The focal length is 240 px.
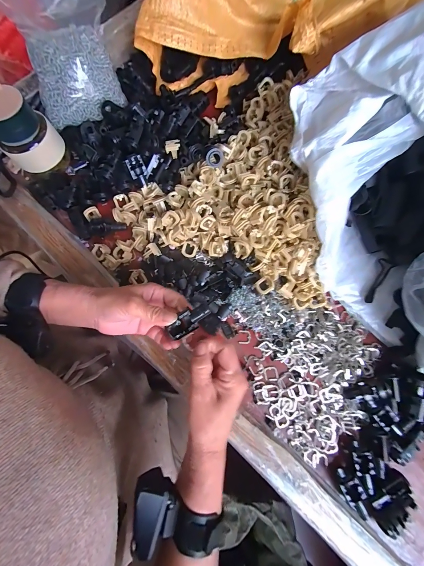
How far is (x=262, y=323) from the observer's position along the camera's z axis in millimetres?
367

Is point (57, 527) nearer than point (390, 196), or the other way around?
point (57, 527)

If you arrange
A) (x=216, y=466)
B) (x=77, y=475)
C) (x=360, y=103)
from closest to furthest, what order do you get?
1. (x=77, y=475)
2. (x=216, y=466)
3. (x=360, y=103)

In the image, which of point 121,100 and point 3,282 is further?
point 121,100

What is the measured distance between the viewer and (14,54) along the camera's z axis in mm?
572

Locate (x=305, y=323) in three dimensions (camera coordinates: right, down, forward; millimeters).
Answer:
(136, 57, 366)

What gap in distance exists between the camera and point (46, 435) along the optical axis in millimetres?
185

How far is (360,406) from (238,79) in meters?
0.58

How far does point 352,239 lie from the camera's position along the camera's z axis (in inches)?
16.02

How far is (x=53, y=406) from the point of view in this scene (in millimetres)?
205

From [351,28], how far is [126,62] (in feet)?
1.26

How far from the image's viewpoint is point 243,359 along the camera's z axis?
14.19 inches

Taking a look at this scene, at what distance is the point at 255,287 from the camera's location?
0.36 meters

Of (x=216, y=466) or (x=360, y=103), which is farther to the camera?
(x=360, y=103)

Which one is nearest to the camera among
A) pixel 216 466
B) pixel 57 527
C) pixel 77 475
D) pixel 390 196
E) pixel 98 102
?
pixel 57 527

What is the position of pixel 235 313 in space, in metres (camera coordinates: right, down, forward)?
(0.035, 0.042, 0.368)

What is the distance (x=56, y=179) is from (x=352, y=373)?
0.55m

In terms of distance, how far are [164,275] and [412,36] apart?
1.344 ft

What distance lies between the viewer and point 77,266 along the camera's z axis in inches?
14.02

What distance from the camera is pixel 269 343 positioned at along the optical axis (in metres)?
0.37

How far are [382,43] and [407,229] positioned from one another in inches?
9.04

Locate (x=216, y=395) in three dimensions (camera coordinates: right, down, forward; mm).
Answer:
(4, 110, 247)

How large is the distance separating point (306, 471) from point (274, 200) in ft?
1.17
